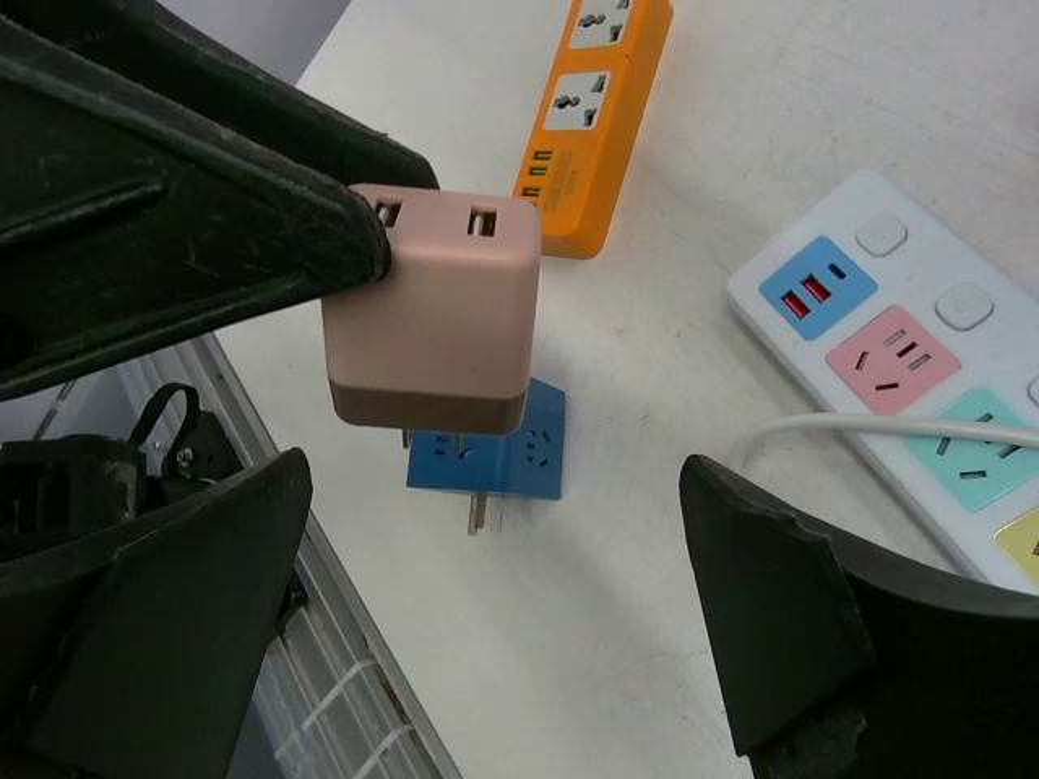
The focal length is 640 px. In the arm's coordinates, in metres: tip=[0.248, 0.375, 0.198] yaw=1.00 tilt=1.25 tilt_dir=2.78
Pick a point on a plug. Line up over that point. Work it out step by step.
Plug: pixel (427, 348)
Spot straight below the gripper: (493, 469)
Error right in the image: about 0.014 m (measured in the arm's xy plane; from this camera angle, the point appears left of the landing spot)
Error up in the image: about 0.014 m
Image right, in the arm's axes = (cos(yaw), sin(yaw)) = (cos(1.00), sin(1.00)) = (0.540, 0.841)
Image up, in the arm's axes = (-sin(yaw), cos(yaw)) = (-0.841, 0.540)
Move = error right * image right + error up * image up = 0.014 * (0.540, 0.841) + 0.014 * (-0.841, 0.540) = (-0.004, 0.019) m
Goal = tip + move = (0.248, 0.375) + (-0.004, 0.019) = (0.244, 0.394) m
Length of the move = sqrt((-0.004)^2 + 0.019^2) = 0.019 m
Already lined up (within 0.02 m)? 0.019 < 0.02, so yes
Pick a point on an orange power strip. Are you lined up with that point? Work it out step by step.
Orange power strip: pixel (604, 68)
Spot straight below the gripper: (493, 469)
Error right in the image: about -0.023 m (measured in the arm's xy plane; from this camera angle, the point appears right of the landing spot)
Error up in the image: about 0.244 m
Image right, in the arm's axes = (cos(yaw), sin(yaw)) = (cos(1.00), sin(1.00)) = (0.540, 0.841)
Image up, in the arm's axes = (-sin(yaw), cos(yaw)) = (-0.841, 0.540)
Move = error right * image right + error up * image up = -0.023 * (0.540, 0.841) + 0.244 * (-0.841, 0.540) = (-0.218, 0.112) m
Goal = tip + move = (0.248, 0.375) + (-0.218, 0.112) = (0.030, 0.487) m
Length of the move = sqrt((-0.218)^2 + 0.112^2) = 0.245 m
Lined up (within 0.02 m)? 0.245 >= 0.02, so no
